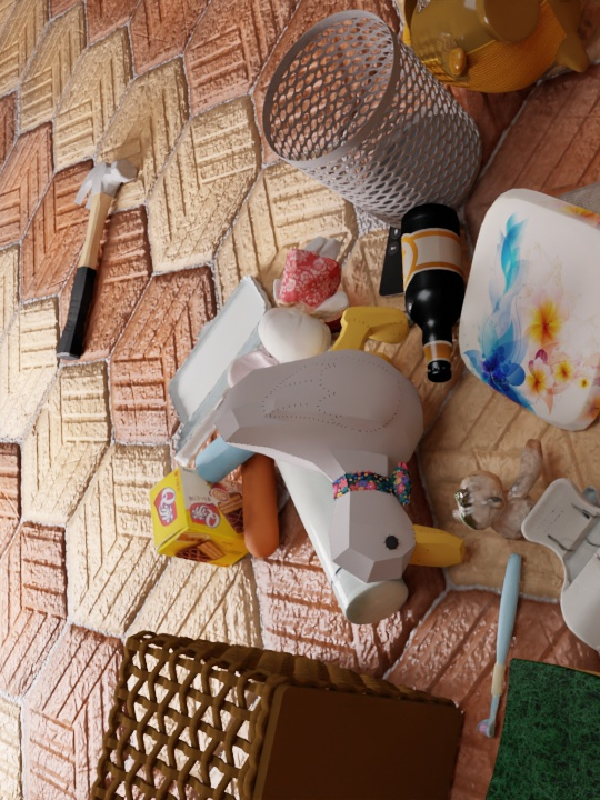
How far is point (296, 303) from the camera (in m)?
1.07
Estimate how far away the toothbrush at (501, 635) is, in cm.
86.7
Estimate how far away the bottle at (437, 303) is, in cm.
100.8
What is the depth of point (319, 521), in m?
0.99
